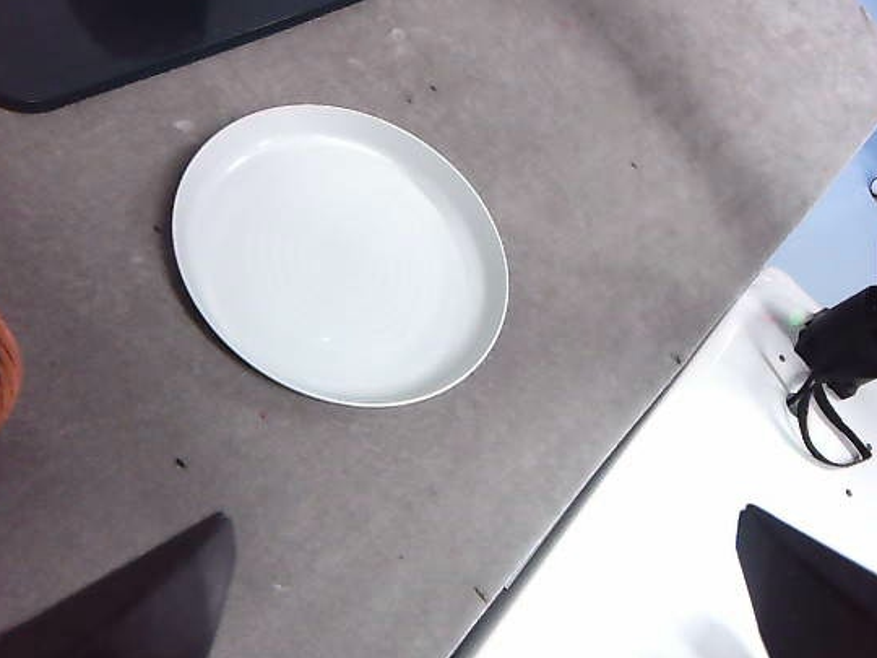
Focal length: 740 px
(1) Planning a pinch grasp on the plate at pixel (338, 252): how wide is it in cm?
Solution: 19.0
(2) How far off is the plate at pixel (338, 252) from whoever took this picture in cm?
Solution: 41.8
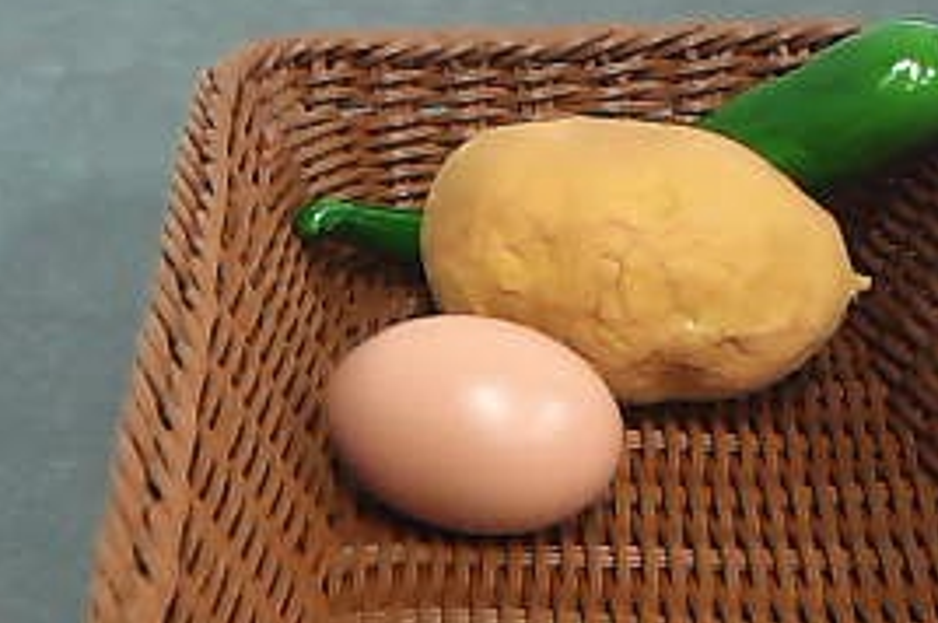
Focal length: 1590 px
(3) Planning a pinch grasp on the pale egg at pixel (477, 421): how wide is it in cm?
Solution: 5.9
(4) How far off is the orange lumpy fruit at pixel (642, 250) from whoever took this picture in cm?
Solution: 32.9
